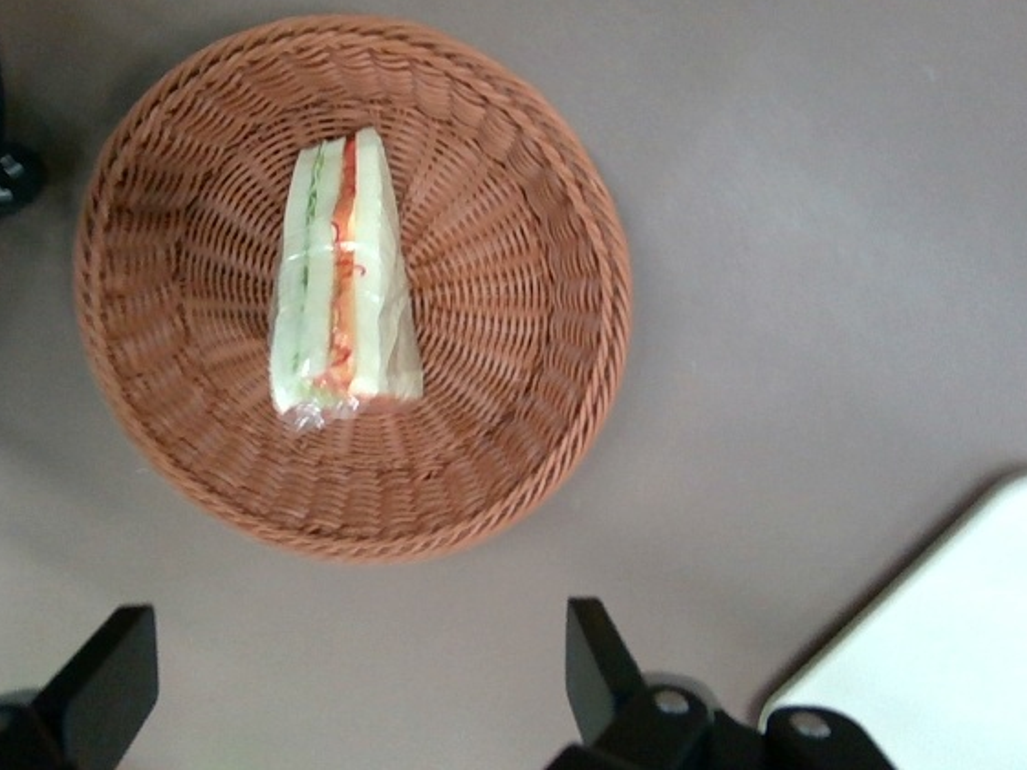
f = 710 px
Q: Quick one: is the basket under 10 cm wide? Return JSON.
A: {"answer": false}
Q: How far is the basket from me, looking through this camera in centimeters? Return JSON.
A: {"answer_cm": 39}
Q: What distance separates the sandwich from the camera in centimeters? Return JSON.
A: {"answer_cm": 32}
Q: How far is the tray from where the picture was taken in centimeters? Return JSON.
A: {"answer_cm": 46}
